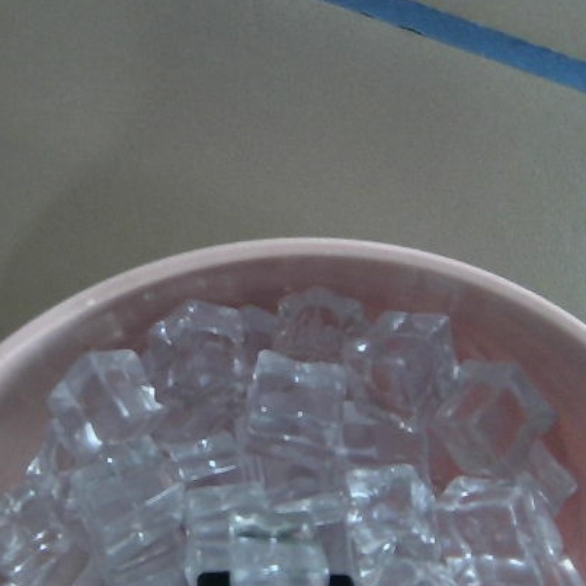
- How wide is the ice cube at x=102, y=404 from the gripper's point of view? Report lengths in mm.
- The ice cube at x=102, y=404: about 28mm.
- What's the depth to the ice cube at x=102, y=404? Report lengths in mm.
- Somewhere near 185mm.
